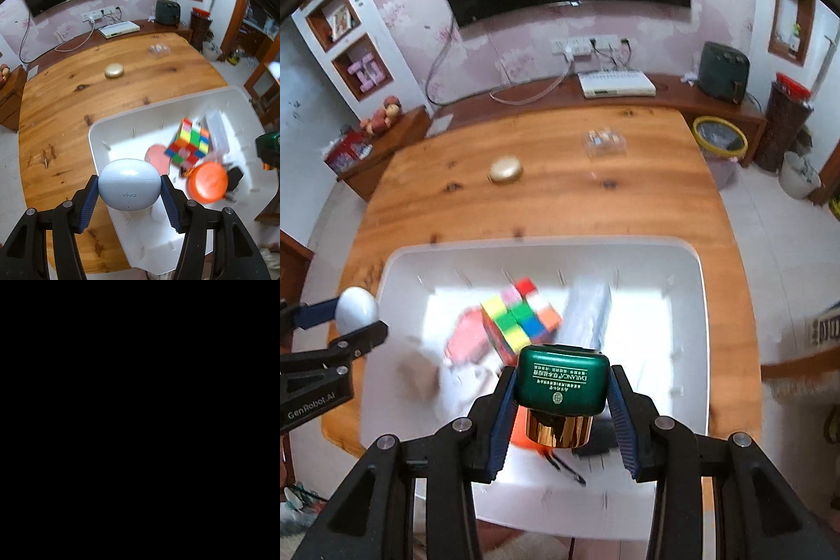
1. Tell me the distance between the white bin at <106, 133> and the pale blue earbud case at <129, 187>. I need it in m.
Around 0.130m, point to point.
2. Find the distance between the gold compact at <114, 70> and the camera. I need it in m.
Approximately 0.299m.
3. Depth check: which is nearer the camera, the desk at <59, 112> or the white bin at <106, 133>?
The white bin is closer to the camera.
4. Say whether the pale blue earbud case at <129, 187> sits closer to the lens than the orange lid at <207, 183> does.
yes
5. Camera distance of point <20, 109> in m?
Looks like 0.290m.
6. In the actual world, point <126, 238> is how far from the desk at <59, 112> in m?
Just about 0.308m.
